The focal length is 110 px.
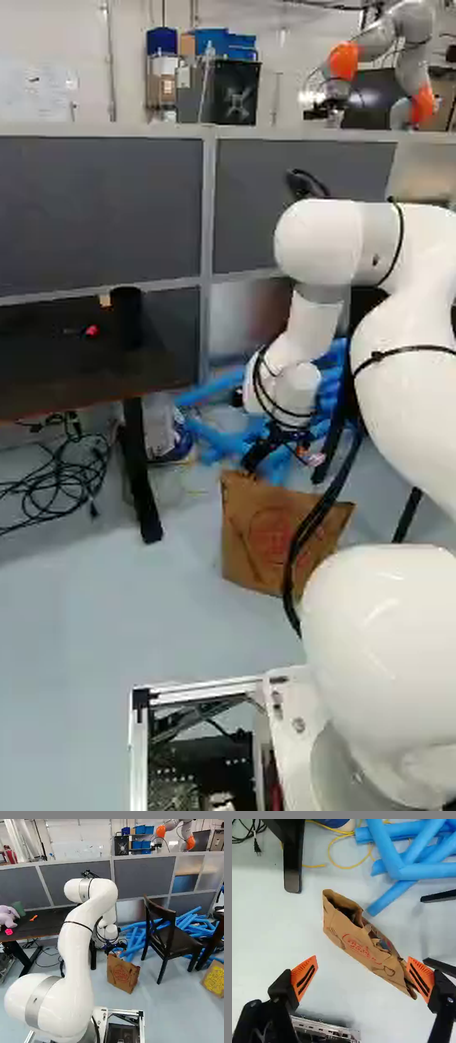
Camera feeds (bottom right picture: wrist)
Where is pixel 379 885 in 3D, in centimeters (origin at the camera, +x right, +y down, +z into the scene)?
(17.8, -23.2, 55.4)

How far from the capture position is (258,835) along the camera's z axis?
0.56 meters

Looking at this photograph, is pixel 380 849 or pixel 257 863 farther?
pixel 257 863

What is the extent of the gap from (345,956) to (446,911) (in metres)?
0.61

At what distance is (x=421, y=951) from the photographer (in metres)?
0.57

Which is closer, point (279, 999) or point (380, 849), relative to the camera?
point (279, 999)

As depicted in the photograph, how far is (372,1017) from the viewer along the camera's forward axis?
62.7 cm

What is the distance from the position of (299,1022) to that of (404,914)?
2.547 feet

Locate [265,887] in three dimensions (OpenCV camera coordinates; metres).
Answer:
(-0.354, -0.198, 0.584)

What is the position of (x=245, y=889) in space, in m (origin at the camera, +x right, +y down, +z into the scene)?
(-0.448, -0.191, 0.591)

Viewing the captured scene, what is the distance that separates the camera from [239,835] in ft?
1.87

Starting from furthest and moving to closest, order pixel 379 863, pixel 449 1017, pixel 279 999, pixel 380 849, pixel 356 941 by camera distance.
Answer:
pixel 379 863 > pixel 380 849 > pixel 356 941 > pixel 279 999 > pixel 449 1017

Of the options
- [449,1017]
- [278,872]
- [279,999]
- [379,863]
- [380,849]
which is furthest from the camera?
[278,872]

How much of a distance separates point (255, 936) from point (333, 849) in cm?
55.7

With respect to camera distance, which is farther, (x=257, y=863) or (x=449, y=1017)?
(x=257, y=863)

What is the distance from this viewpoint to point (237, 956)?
62.8cm

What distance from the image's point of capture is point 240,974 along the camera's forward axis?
637mm

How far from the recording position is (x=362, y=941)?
0.32m

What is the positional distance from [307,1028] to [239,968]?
45.3cm

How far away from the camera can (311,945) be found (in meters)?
0.60

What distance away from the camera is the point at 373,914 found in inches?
21.04

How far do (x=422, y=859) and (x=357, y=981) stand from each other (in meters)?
0.66

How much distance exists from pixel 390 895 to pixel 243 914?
2.257ft
